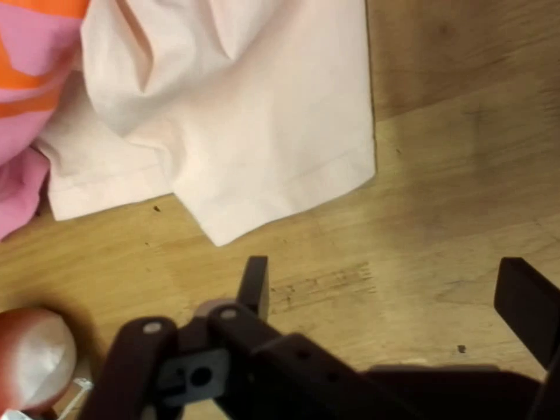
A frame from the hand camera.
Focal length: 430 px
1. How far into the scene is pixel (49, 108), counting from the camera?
9.0 inches
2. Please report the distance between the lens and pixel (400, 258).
9.9 inches
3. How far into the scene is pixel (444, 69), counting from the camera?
8.3 inches
